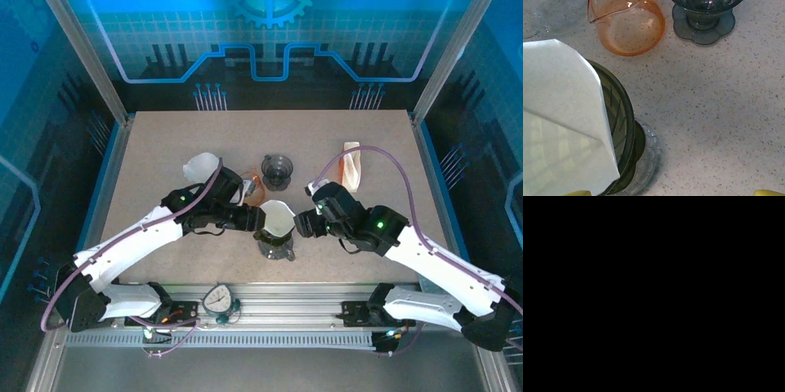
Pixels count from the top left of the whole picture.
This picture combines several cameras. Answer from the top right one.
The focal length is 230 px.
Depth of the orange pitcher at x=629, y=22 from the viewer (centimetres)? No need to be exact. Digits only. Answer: 38
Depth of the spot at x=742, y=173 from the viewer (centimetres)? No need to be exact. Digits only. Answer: 28
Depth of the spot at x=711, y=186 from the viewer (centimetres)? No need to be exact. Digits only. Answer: 28
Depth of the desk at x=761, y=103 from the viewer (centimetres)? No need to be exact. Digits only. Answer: 31
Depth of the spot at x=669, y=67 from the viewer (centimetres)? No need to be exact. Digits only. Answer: 34
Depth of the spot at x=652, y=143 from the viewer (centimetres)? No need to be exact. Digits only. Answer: 31
